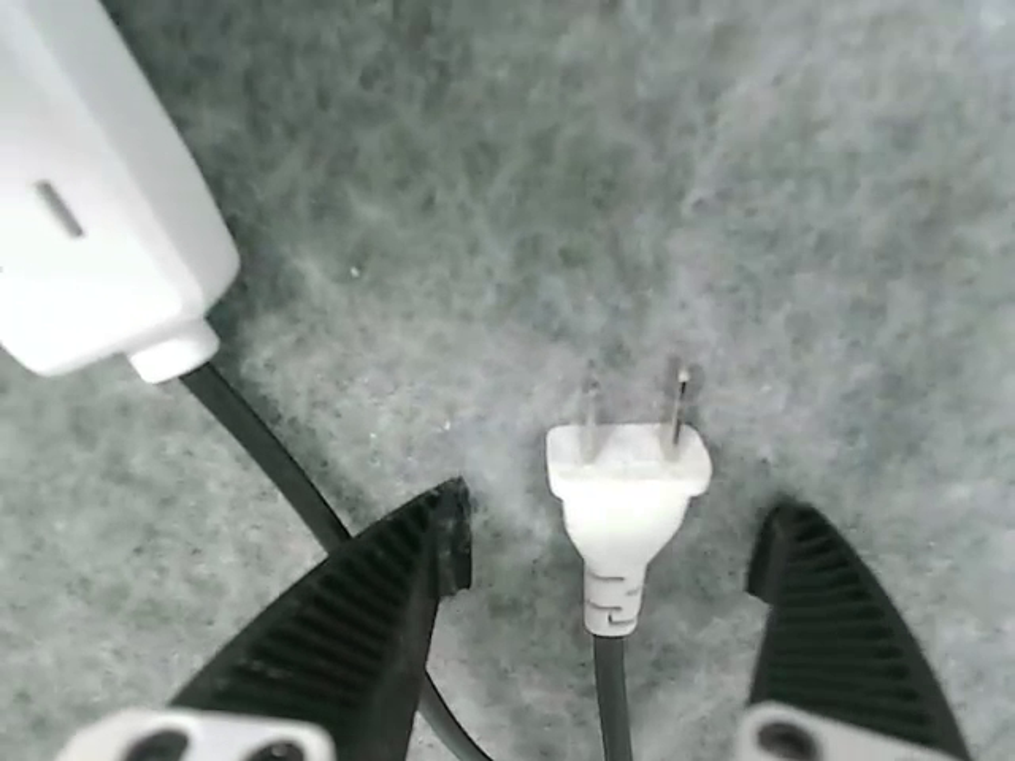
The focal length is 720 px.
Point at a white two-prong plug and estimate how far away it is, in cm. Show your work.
Pixel: (625, 482)
Edges: (567, 526), (705, 491)
Size in the image = sqrt((705 - 567)^2 + (526 - 491)^2) = 142 px
Real size ≈ 2.4 cm
Depth = focal length * real size / size in the image = 720 * 2.4 / 142 = 12.2 cm
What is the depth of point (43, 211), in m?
0.088
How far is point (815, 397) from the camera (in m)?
0.124
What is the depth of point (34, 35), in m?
0.080
